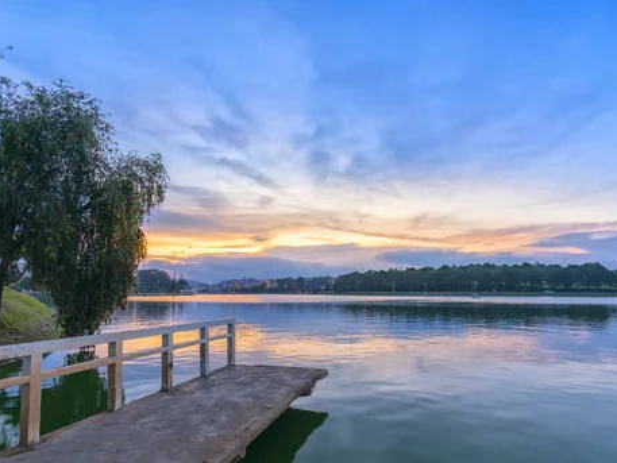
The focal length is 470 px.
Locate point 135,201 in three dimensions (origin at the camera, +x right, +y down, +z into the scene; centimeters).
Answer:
(-553, -95, 1509)

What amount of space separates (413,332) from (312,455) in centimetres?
2190

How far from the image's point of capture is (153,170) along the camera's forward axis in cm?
1594

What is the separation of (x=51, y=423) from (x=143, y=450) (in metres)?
4.89

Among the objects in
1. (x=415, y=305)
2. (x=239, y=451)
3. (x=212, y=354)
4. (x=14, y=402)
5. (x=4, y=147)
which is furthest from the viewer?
(x=415, y=305)

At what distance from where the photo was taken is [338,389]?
484 inches

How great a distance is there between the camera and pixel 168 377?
29.4 feet

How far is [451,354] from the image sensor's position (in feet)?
61.2

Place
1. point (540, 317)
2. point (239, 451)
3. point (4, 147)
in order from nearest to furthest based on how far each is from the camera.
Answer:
point (239, 451) → point (4, 147) → point (540, 317)

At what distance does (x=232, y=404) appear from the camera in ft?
26.2

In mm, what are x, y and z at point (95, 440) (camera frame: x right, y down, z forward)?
(-2639, 2593, 5840)

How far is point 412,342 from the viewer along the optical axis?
23121 mm

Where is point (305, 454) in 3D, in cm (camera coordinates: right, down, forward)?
(-4, 355, 745)

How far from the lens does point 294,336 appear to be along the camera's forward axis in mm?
26640

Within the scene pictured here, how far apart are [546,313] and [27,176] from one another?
4904 cm

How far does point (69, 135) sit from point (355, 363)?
1197 centimetres

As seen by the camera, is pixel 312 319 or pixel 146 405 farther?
pixel 312 319

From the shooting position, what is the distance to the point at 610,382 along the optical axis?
1317cm

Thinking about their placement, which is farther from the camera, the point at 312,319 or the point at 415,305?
the point at 415,305

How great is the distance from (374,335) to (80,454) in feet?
74.4

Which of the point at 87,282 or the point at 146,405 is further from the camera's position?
the point at 87,282

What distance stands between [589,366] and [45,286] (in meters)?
18.4

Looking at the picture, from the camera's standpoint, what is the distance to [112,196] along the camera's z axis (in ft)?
47.3
